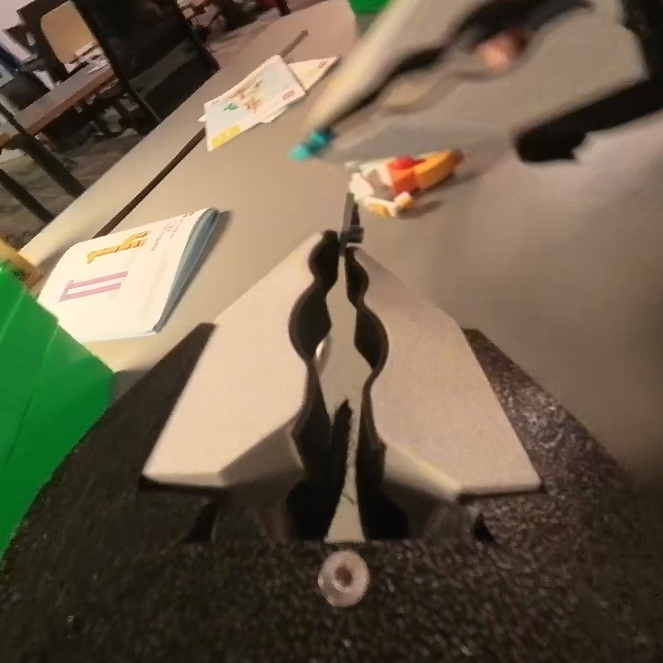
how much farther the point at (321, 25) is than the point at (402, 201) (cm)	35.2
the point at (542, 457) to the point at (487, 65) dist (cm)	17.3
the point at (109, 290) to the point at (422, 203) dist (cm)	25.6
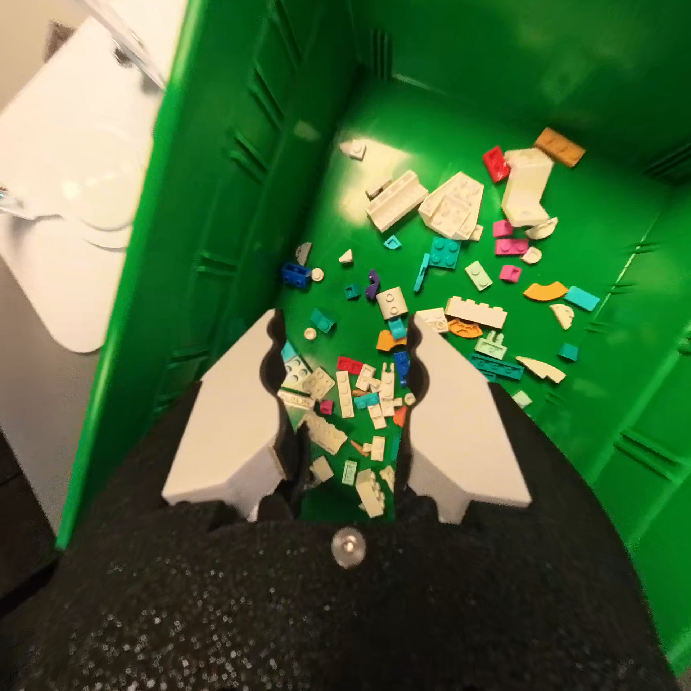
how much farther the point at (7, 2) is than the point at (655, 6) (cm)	9.7
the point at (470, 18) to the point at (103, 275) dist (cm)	25.9
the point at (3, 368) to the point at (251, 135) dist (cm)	29.7
